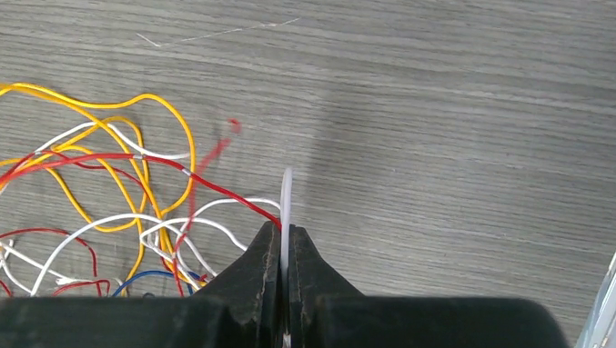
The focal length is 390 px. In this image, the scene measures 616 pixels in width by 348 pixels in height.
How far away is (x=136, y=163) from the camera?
20.4cm

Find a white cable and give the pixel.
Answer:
(285,196)

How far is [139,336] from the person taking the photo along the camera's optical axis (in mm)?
31

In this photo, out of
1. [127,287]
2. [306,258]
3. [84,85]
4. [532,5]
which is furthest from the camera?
[127,287]

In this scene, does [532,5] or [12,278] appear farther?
[12,278]

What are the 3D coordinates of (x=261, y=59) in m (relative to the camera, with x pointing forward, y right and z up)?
(0.187, -0.022, 0.054)

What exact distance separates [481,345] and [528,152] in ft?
0.600

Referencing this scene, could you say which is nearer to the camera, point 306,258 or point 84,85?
point 306,258

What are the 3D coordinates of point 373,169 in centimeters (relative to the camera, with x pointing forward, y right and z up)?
(19.7, 3.2, 0.2)

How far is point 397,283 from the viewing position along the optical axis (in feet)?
0.692

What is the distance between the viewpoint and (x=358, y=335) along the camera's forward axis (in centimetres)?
3.2

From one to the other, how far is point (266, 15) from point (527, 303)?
0.173 m

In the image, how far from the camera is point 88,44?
7.50 inches

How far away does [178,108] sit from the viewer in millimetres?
195

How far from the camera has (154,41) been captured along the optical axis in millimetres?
188

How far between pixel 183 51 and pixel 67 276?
150 millimetres

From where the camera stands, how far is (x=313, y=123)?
0.193 metres

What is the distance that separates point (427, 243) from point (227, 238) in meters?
0.105
